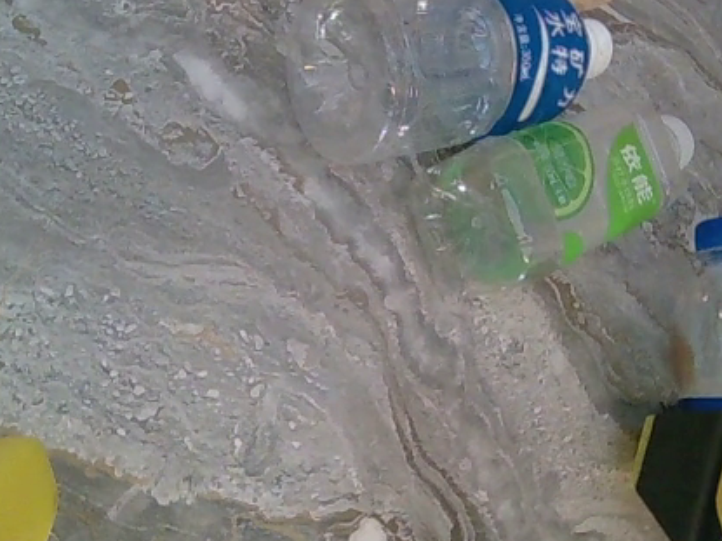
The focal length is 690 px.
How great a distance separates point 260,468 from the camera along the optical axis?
239 millimetres

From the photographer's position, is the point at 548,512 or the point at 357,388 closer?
the point at 357,388

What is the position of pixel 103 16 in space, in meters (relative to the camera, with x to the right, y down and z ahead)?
(-0.090, -0.089, 0.234)

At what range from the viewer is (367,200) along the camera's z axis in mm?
282

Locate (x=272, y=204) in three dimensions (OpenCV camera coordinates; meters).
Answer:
(-0.033, -0.025, 0.258)

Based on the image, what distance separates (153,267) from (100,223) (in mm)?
22

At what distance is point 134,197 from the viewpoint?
0.23m

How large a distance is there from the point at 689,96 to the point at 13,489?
452 mm

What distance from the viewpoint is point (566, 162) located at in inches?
10.51

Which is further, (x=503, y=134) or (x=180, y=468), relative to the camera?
(x=503, y=134)

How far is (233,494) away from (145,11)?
0.17 meters

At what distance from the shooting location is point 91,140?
226 millimetres

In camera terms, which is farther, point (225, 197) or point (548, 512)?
point (548, 512)

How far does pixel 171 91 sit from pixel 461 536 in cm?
20.5

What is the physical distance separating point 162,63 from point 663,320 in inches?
11.45

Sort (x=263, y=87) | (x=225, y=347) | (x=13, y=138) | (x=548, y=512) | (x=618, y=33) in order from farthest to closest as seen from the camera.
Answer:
(x=618, y=33)
(x=548, y=512)
(x=263, y=87)
(x=225, y=347)
(x=13, y=138)

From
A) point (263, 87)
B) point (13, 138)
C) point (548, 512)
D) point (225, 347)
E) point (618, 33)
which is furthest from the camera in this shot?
point (618, 33)

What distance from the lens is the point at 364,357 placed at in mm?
268

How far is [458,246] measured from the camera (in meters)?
0.29

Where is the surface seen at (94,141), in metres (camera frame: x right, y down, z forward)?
(-0.089, -0.043, 0.226)

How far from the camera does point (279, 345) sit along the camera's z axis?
0.820 ft

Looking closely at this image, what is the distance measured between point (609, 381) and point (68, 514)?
251mm

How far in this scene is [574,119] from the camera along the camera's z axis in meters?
0.29
